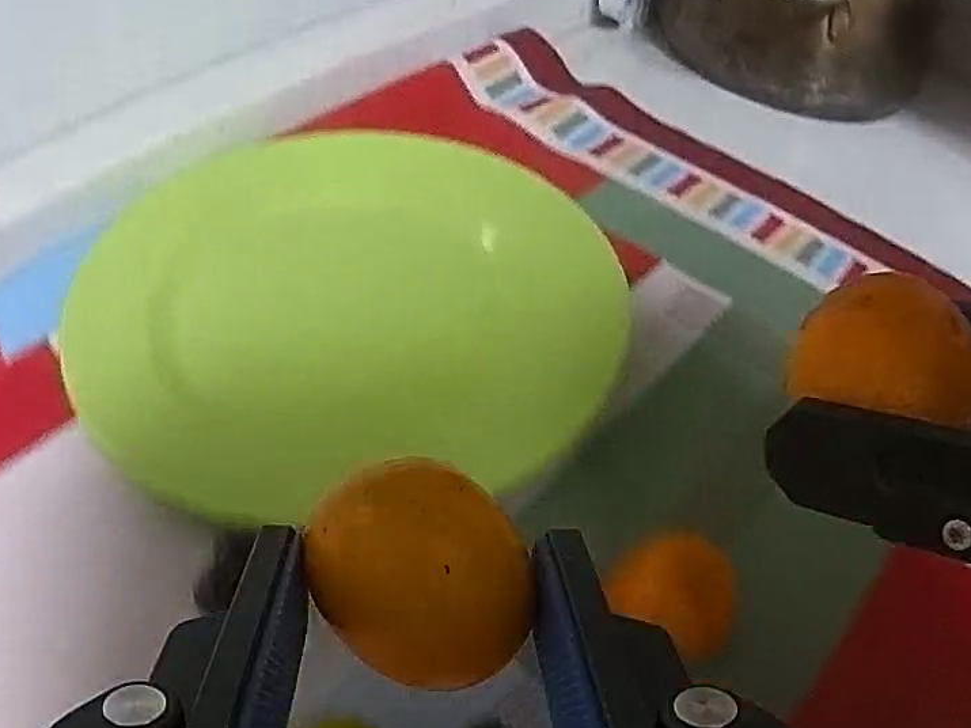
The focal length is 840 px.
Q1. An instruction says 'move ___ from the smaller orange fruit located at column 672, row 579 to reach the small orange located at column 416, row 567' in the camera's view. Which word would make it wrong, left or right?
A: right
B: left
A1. A

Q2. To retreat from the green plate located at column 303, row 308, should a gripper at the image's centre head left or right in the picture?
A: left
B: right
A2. B

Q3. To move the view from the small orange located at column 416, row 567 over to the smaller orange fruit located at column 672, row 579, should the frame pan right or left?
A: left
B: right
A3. B

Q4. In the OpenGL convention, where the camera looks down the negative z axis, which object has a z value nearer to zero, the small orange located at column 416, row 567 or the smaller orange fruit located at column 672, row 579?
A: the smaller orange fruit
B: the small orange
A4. B

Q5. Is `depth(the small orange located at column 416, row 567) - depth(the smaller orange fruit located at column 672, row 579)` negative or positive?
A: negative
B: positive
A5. A

